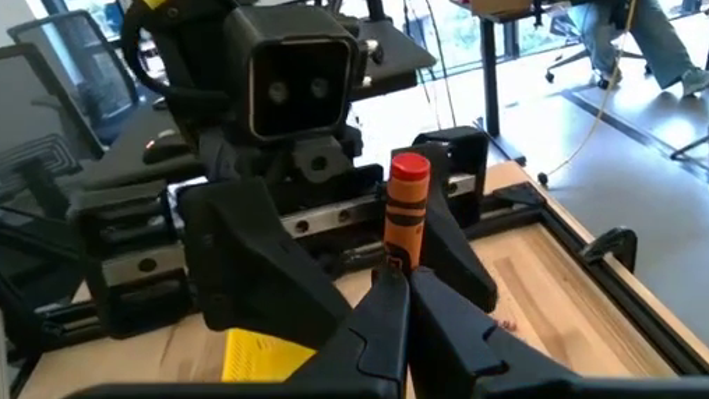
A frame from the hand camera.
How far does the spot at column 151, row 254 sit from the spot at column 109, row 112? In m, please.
2.949
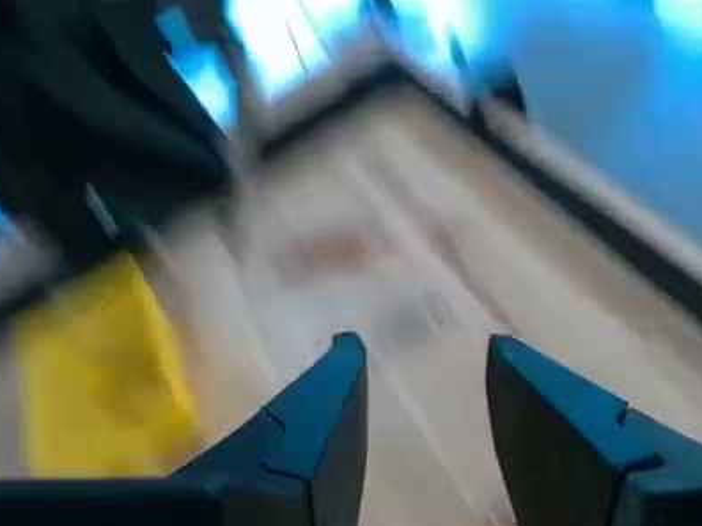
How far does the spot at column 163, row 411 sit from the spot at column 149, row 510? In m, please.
0.404
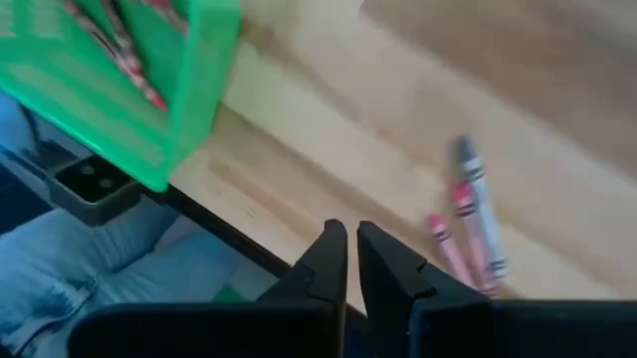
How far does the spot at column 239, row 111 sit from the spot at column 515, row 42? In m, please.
0.155
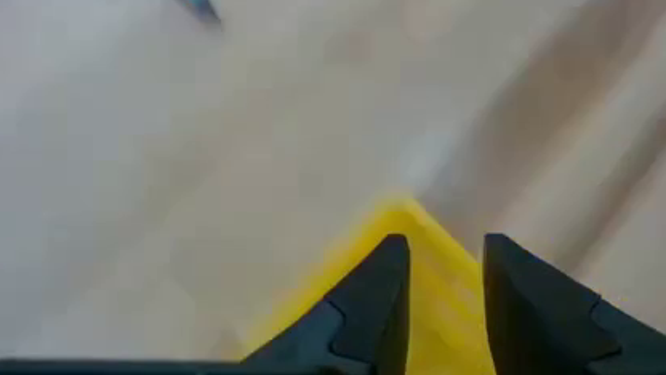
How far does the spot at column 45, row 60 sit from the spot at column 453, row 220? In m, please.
0.178
